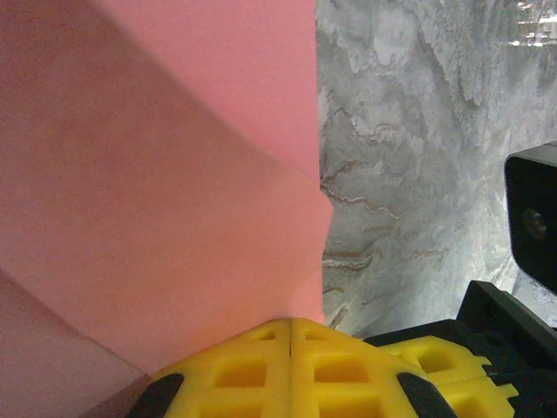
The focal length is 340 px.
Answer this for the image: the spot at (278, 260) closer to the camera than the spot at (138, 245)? No
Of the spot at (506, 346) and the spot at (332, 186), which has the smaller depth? The spot at (332, 186)
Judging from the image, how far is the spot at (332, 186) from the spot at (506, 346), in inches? Roughly 3 inches
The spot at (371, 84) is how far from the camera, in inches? Roughly 4 inches
